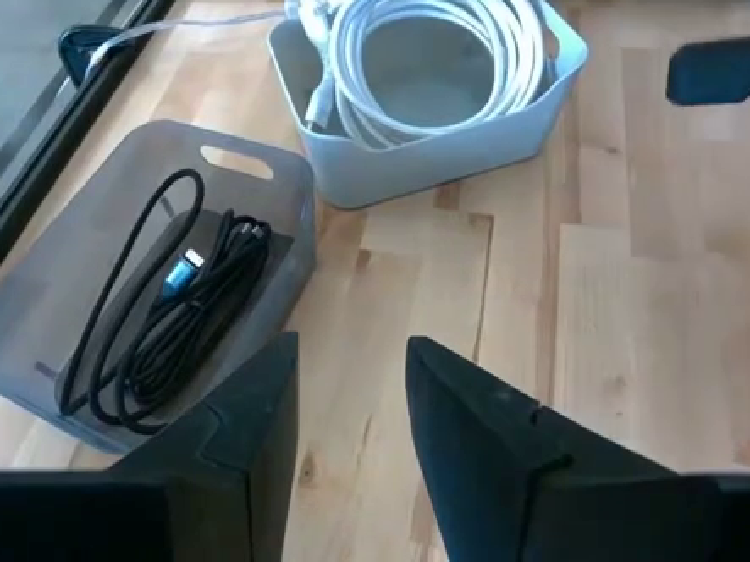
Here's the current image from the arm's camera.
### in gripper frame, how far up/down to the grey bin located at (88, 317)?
Down: 10.9 centimetres

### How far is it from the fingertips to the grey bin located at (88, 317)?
About 31.4 centimetres

